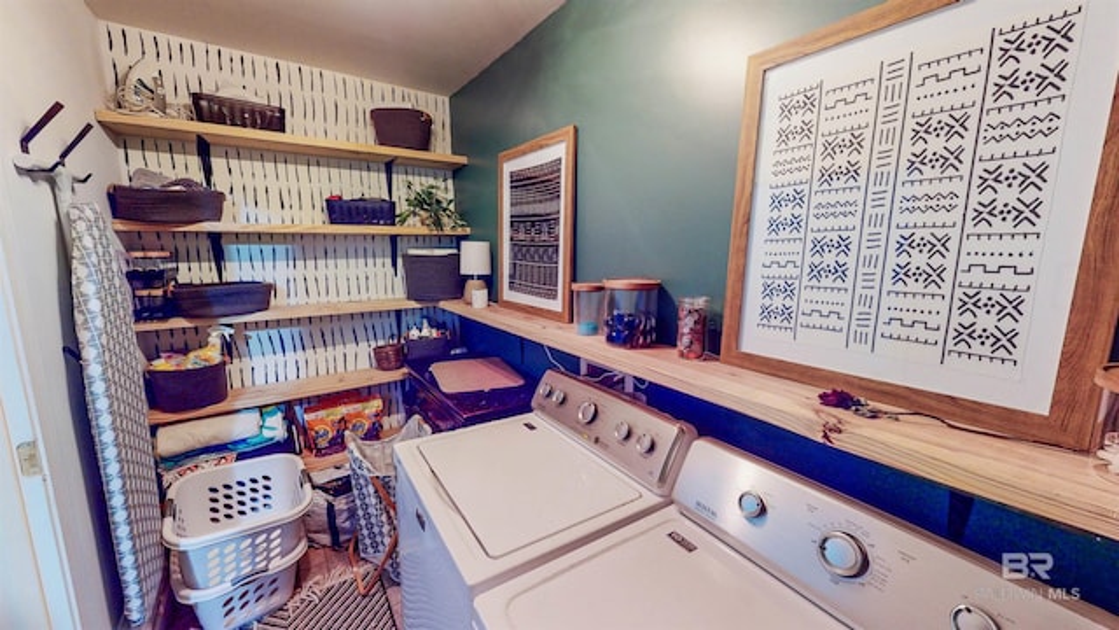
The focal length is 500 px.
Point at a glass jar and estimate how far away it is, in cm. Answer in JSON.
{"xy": [632, 312], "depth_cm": 136.2}
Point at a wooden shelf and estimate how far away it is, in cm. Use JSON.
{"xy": [270, 139], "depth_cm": 200.3}
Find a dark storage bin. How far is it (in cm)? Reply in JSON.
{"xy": [165, 203], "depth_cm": 182.9}
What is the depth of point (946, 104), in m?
0.91
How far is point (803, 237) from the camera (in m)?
1.08
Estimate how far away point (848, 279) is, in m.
1.02
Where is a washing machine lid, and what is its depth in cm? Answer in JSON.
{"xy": [525, 482], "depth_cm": 126.3}
